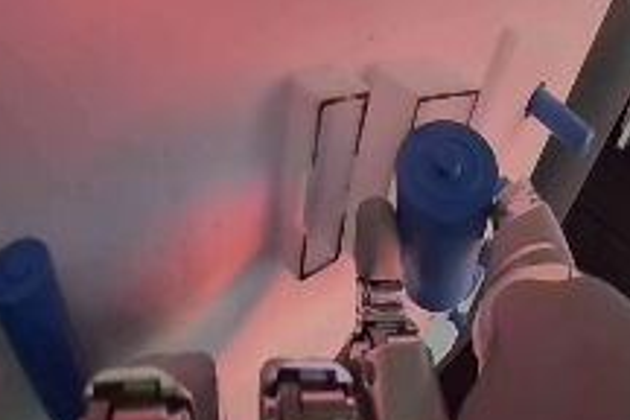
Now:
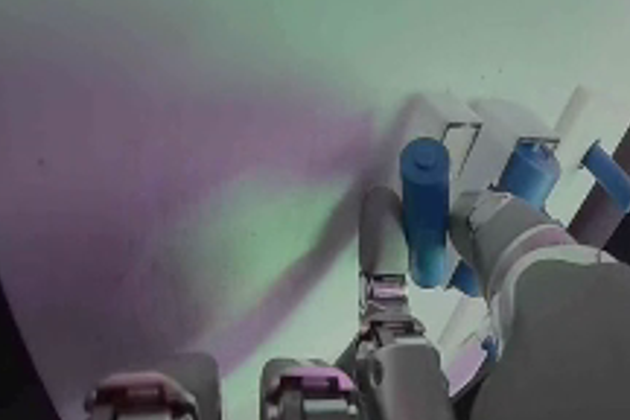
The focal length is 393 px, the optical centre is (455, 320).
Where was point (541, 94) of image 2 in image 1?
[459, 46]
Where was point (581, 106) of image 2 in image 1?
[512, 50]
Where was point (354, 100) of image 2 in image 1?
[211, 105]
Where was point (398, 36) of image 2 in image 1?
[247, 21]
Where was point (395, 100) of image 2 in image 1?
[264, 91]
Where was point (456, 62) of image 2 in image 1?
[333, 31]
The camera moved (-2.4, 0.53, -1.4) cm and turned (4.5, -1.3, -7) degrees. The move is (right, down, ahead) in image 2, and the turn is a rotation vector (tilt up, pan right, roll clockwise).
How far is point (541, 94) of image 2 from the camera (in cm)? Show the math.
Match in image 1: (459, 46)
Lens distortion: too large to triangulate
Depth ≈ 16.3 cm
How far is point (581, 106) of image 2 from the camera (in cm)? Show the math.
Match in image 1: (512, 50)
Lens distortion: too large to triangulate
Depth ≈ 19.3 cm
